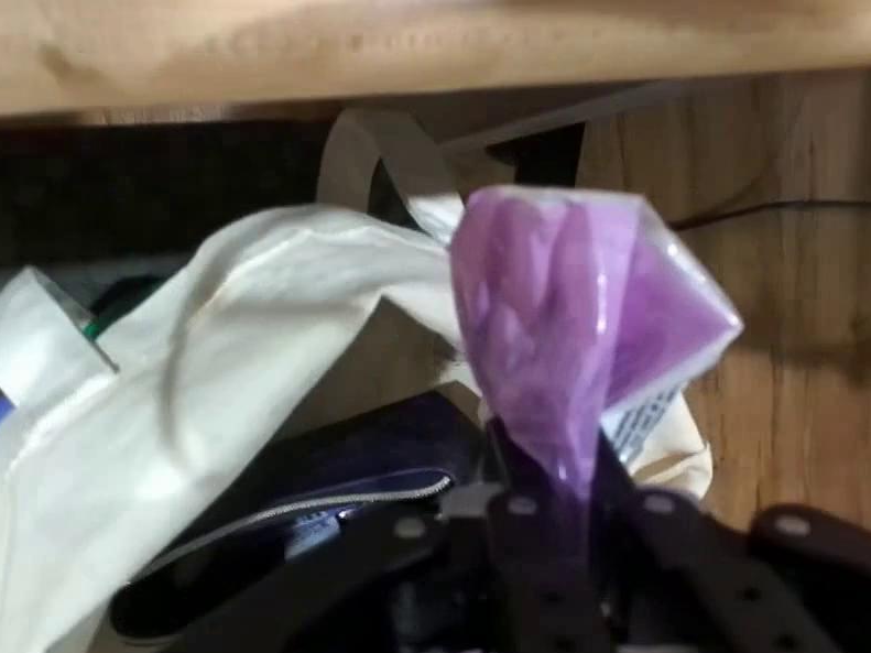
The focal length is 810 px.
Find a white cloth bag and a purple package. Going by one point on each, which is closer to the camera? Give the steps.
White cloth bag: pixel (156, 403), depth ≈ 22.9 cm
Purple package: pixel (597, 315), depth ≈ 14.0 cm
Depths: 14.0 < 22.9
Answer: purple package
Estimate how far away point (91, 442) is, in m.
0.230
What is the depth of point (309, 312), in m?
0.227
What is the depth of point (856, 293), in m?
1.189
